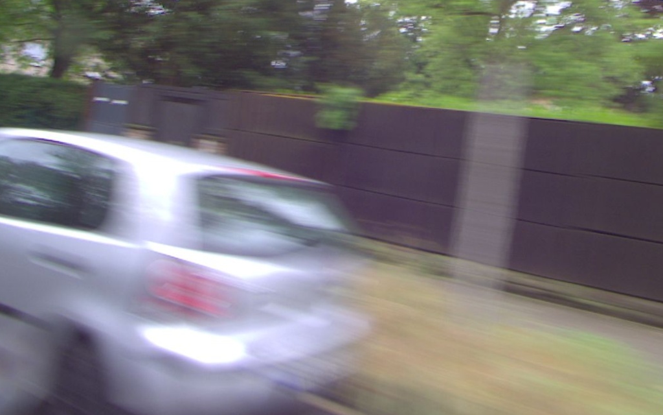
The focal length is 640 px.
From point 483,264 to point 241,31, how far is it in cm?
811

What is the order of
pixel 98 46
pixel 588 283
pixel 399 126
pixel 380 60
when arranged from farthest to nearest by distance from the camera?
pixel 380 60 > pixel 98 46 > pixel 399 126 > pixel 588 283

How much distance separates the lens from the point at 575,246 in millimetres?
7411

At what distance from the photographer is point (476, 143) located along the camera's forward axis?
8.11 metres

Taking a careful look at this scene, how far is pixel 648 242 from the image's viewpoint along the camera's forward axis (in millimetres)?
6962

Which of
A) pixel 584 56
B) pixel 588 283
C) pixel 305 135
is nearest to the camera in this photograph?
pixel 588 283

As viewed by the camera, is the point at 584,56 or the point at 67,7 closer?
the point at 67,7

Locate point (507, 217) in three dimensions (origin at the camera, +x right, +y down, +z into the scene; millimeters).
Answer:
(2218, 117, 7892)

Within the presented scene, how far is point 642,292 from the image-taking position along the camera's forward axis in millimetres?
6973

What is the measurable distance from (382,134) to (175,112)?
14.9 feet

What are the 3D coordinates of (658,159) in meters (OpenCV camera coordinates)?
(3.66, -0.50, 6.87)

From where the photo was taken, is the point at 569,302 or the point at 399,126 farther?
the point at 399,126

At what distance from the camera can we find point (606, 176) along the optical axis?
7.17 m

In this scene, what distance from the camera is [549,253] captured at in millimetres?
7614

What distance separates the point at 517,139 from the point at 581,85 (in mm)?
11815

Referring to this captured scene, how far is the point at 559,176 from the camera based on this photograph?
7.50 metres

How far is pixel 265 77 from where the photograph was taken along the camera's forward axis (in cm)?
1328

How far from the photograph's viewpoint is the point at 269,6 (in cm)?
1218

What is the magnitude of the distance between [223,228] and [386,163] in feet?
18.1

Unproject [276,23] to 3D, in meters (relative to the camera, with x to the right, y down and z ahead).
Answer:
(-1.03, -3.34, 11.97)

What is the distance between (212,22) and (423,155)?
204 inches

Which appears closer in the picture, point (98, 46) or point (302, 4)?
point (302, 4)

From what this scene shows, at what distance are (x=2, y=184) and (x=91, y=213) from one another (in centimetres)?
46
